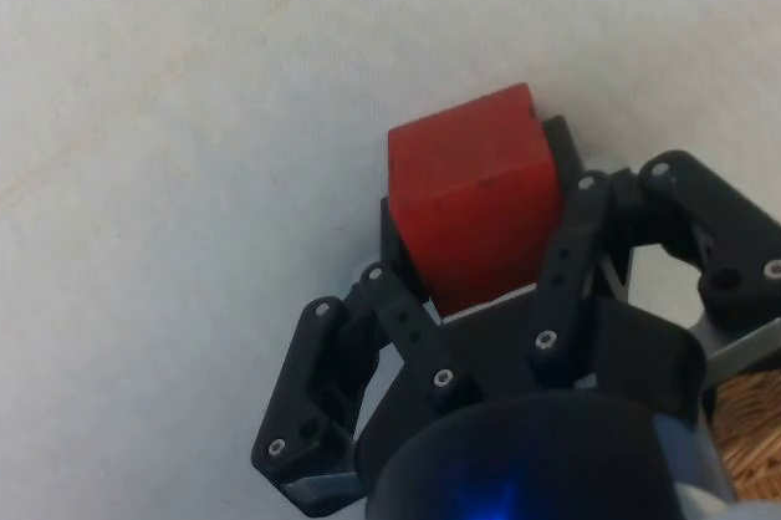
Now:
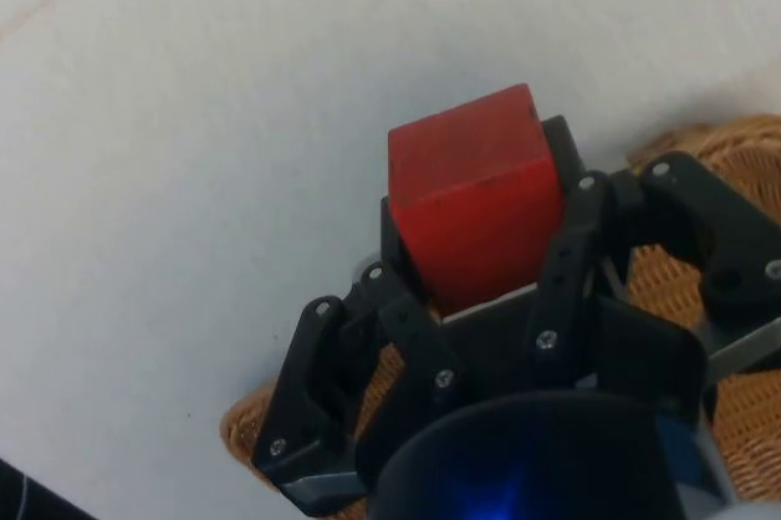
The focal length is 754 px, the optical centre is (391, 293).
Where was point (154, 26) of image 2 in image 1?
[76, 277]
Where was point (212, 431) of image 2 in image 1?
out of view
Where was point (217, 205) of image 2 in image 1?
[174, 455]
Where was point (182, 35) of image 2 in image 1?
[114, 285]
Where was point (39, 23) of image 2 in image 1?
out of view
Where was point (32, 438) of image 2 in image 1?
out of view
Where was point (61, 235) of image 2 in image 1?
out of view
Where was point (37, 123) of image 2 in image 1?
out of view
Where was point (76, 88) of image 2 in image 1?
out of view
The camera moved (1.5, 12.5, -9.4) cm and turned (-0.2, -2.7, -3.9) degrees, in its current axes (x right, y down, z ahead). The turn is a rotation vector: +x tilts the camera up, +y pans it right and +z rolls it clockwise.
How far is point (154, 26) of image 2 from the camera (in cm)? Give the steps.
Match in image 1: (76, 277)
Lens distortion: small
Corrected for the turn = (76, 277) rotated by (0.2, 2.7, 3.9) degrees = (119, 255)
Shift in y = 255 - 26 = 229 px
Pixels from centre = 255 - 293 = -38 px
Depth = (focal length · move down - pixels from centre · move ahead) / shift = (754 · 12.5 - (-38) · (-9.4)) / 229 = (9425 - 357.2) / 229 = 9067.8 / 229 = 39.6 cm
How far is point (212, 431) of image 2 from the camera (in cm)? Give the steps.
Match in image 1: out of view, so can't triangulate
Estimated depth ≈ 60.1 cm
